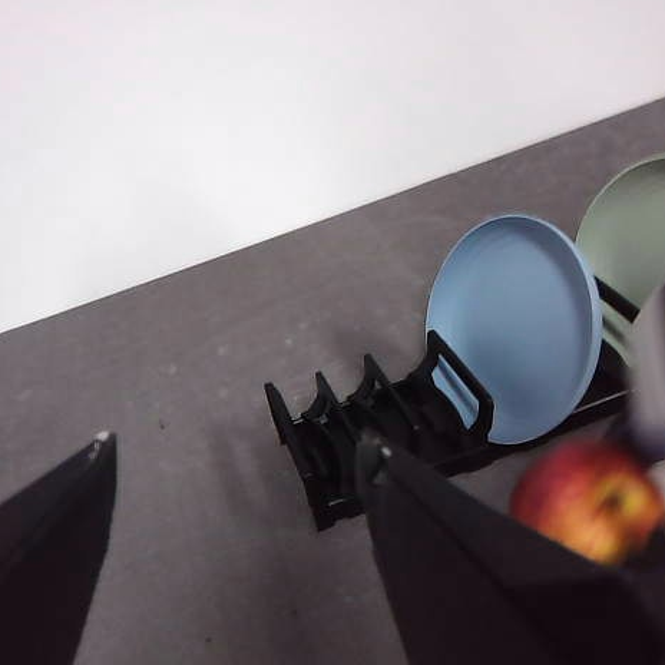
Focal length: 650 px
Looking at this wrist-camera photo, should the end effector go up or down to be pointed right at the apple at pixel column 589, row 499?
(a) down
(b) up
(a) down
Do I correct left or right to get aligned with the apple at pixel column 589, row 499?
(a) right
(b) left
(a) right
How far must the jaws travel forward to reach the level of the apple at pixel column 589, row 499?
(a) 11.6 centimeters
(b) 67.8 centimeters
(c) 37.6 centimeters
(d) 20.9 centimeters
(d) 20.9 centimeters
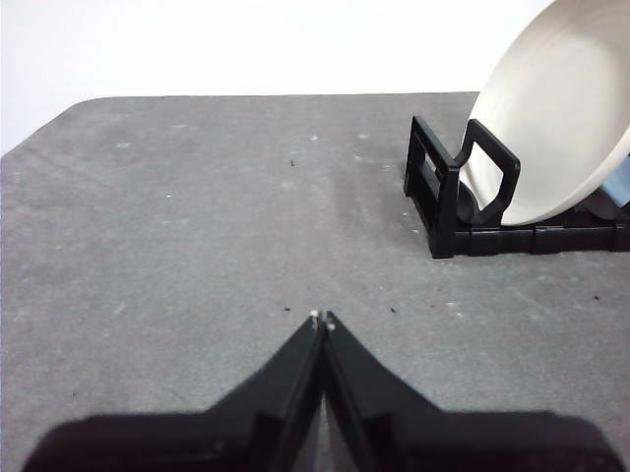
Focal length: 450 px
Looking at this wrist-camera photo, should the end effector go up or down to be pointed right at the yellow plate at pixel column 561, row 127?
(a) down
(b) up
(b) up
Do I correct left or right to get aligned with the yellow plate at pixel column 561, row 127?
(a) right
(b) left
(a) right
How far must the jaws travel forward to reach the level of the yellow plate at pixel column 561, row 127?
(a) 12.2 centimeters
(b) 2.7 centimeters
(c) 5.8 centimeters
(d) 25.9 centimeters
(d) 25.9 centimeters
